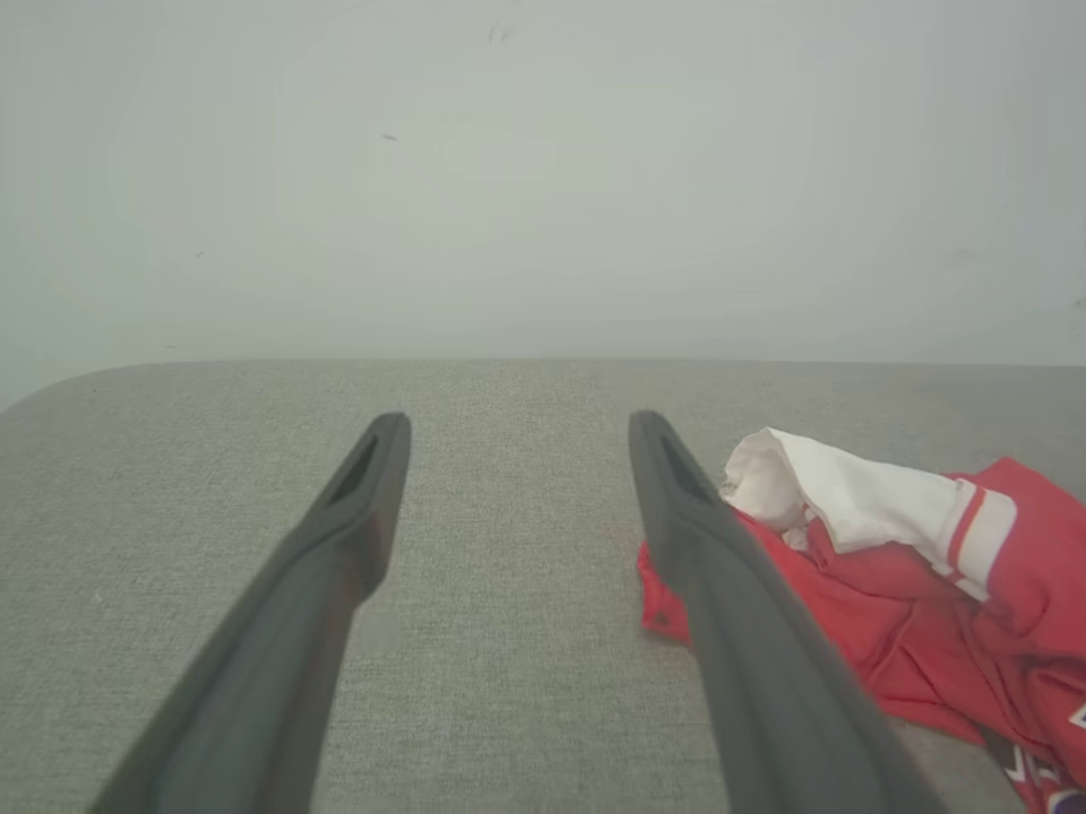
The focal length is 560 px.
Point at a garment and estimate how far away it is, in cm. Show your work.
Pixel: (963, 599)
Edge pixels: (932, 729), (1085, 508)
Size in the image = sqrt((1085 - 932)^2 + (729 - 508)^2) = 269 px
True size: about 10.3 cm
Distance = focal length * true size / size in the image = 560 * 10.3 / 269 = 21.4 cm
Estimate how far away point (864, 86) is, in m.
0.534
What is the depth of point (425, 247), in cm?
58.5
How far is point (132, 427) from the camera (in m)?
0.361
